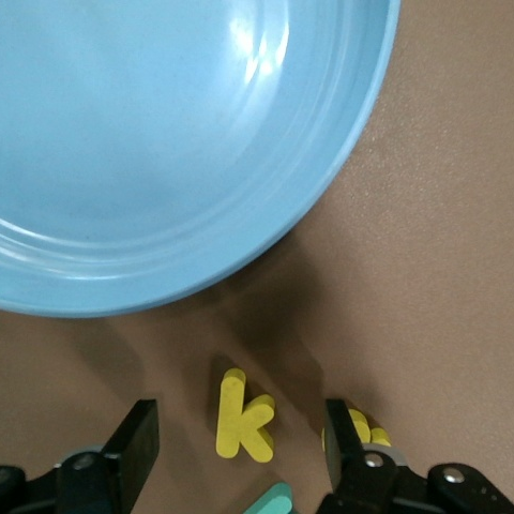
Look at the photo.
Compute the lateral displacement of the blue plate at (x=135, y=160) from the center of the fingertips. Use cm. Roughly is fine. Left: 4 centimetres
